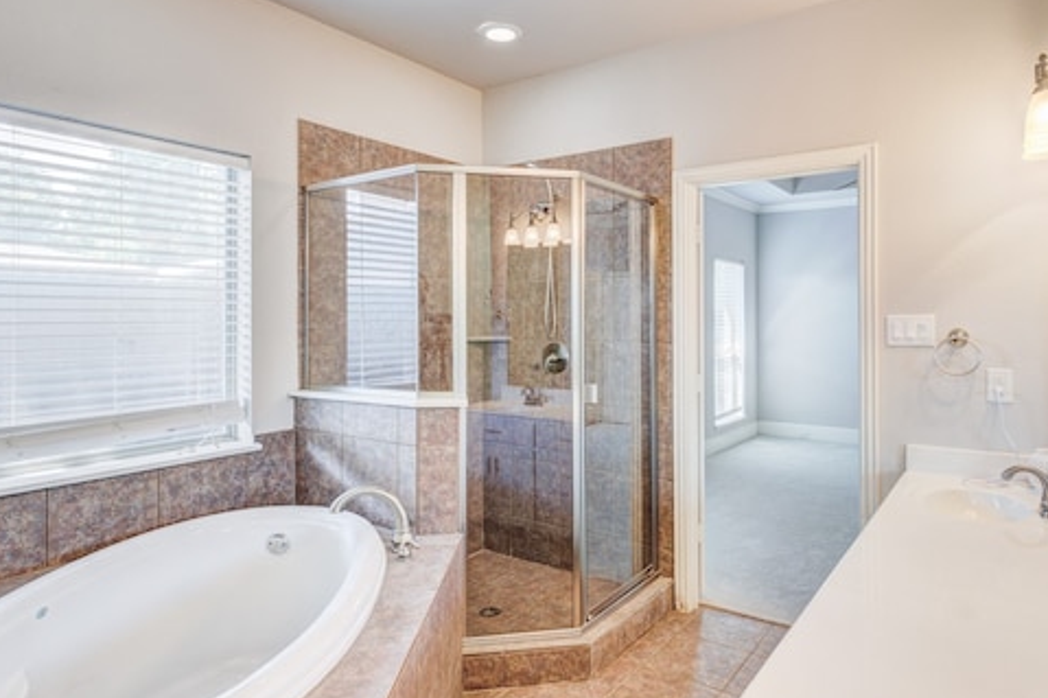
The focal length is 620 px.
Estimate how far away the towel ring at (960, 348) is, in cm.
227.5
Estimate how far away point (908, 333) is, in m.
2.36
